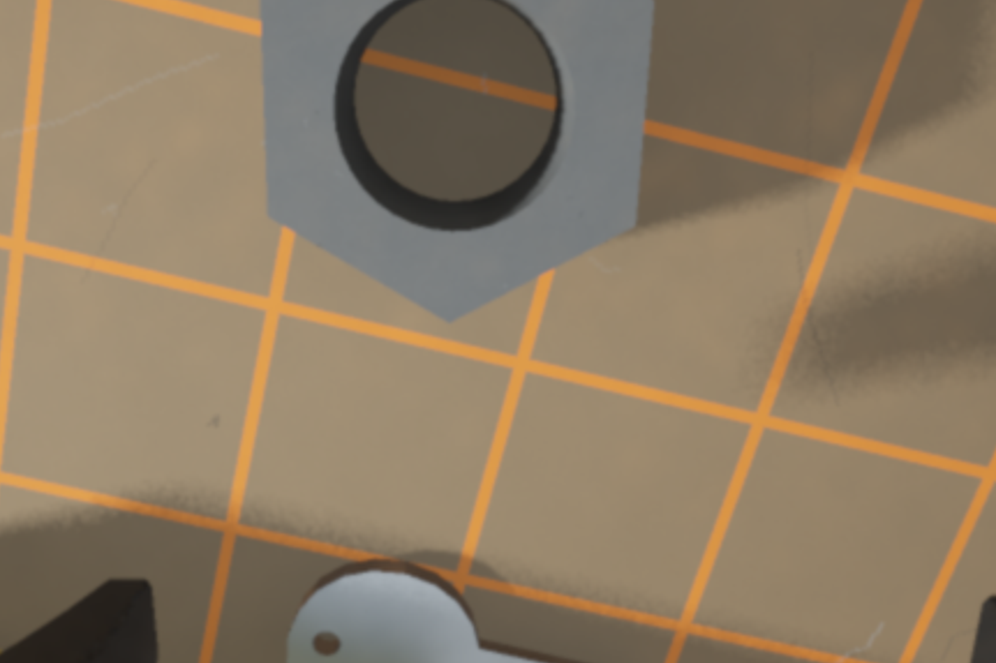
lateral correction for the nut at pixel column 336, row 155 = 0.9 inches left
axial distance tip to the nut at pixel column 336, row 155 = 0.6 inches
the key at pixel column 426, row 657 axial distance ahead of gripper = 1.3 inches
